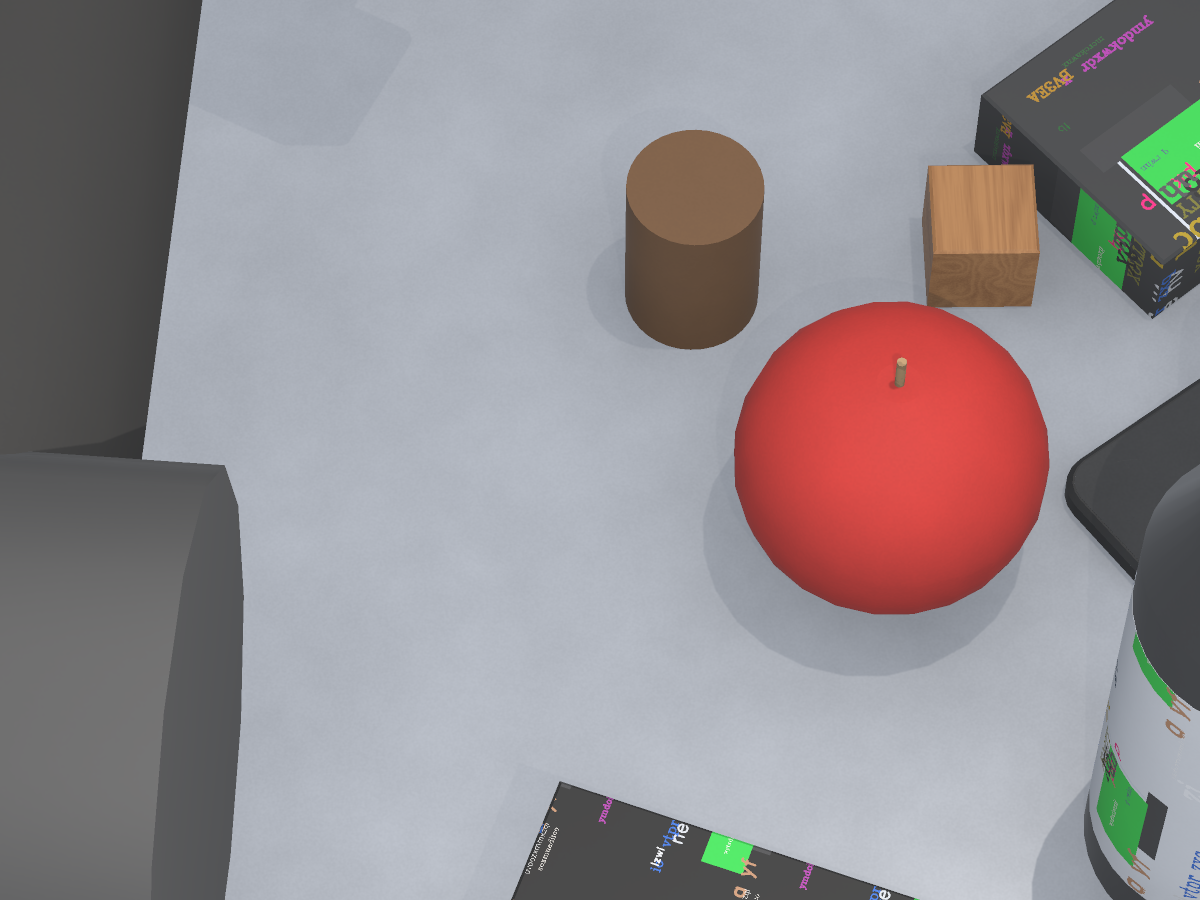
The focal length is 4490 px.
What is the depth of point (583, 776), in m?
1.146
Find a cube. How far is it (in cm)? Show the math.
Position in the image: (980, 235)
Opposite edges: (980, 165), (981, 306)
Apparent size = sqrt((981 - 980)**2 + (306 - 165)**2) = 141 px
Actual size ~ 3.8 cm
Distance from the camera = focal length * actual size / apparent size = 4490 * 3.8 / 141 = 121.0 cm
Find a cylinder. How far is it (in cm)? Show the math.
Position in the image: (693, 239)
Opposite edges: (625, 238), (760, 241)
Apparent size = sqrt((760 - 625)**2 + (241 - 238)**2) = 135 px
Actual size ~ 3.6 cm
Distance from the camera = focal length * actual size / apparent size = 4490 * 3.6 / 135 = 119.7 cm
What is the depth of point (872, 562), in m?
1.120
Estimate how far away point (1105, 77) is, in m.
1.221
